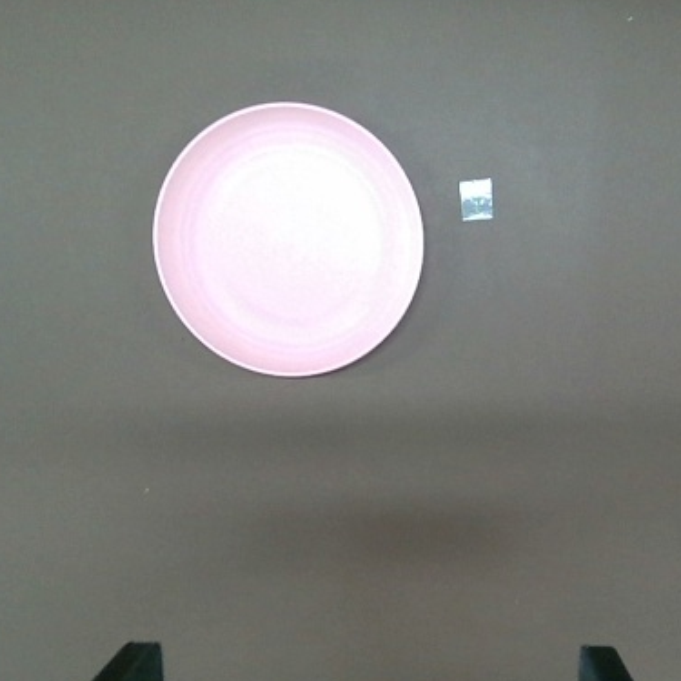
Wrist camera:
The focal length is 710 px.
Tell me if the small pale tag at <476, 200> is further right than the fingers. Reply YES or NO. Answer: YES
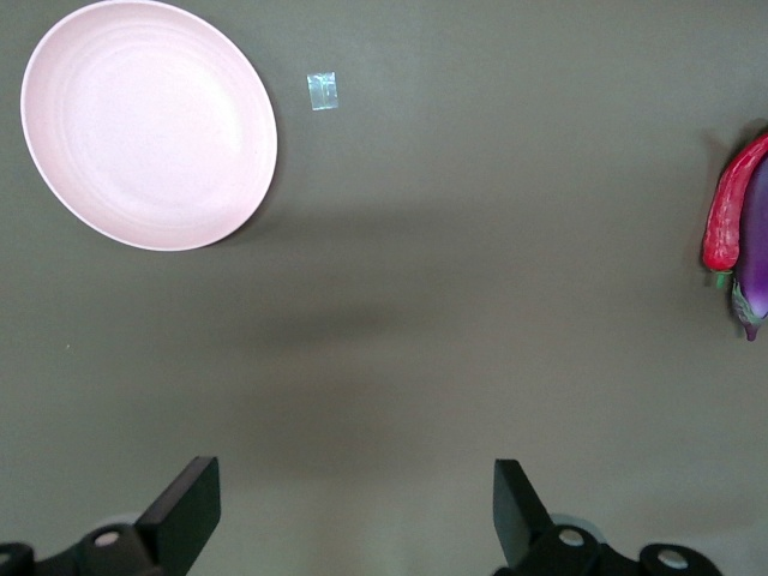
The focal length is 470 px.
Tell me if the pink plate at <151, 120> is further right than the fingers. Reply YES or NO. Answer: NO
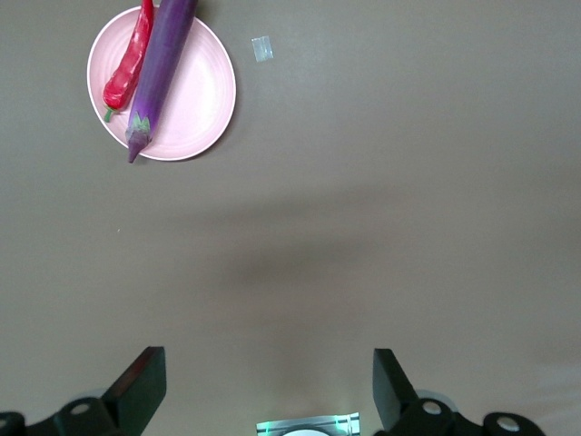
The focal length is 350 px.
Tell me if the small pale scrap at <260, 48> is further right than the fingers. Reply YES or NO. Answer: NO
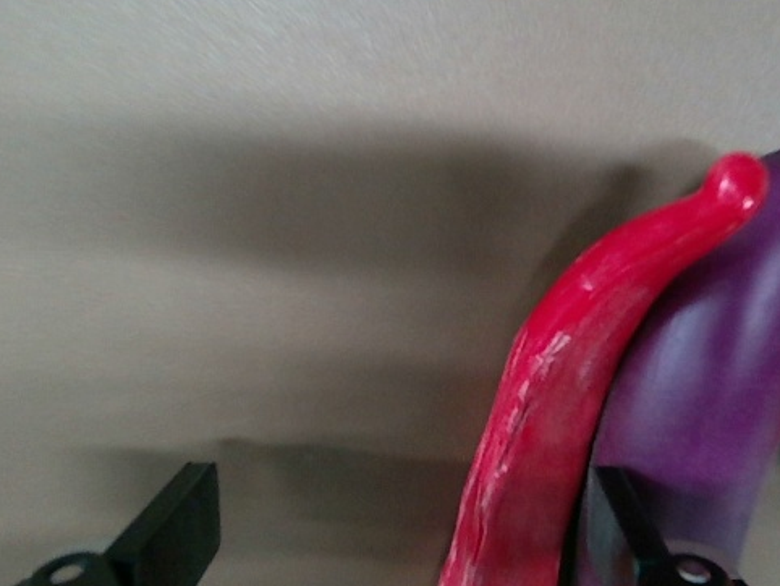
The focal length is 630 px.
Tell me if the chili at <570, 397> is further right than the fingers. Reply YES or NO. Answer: YES
